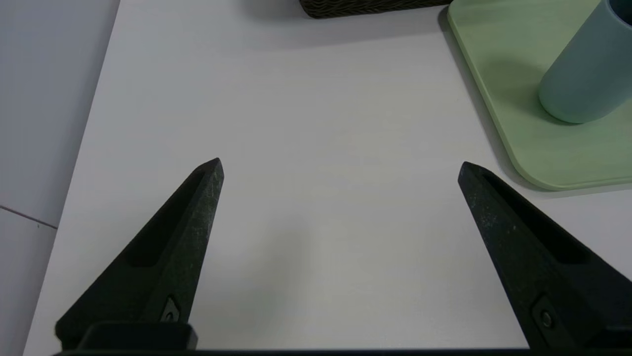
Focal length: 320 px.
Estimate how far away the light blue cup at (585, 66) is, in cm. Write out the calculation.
True size ≈ 9.0 cm
Edges: (585, 21), (585, 122)
Size in pixels = 122 − 21 = 101 px
Depth = focal length × true size / size in pixels = 320 × 9.0 / 101 = 28.5 cm
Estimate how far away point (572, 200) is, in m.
0.275
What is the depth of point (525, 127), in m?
0.310
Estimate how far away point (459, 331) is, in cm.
23.4
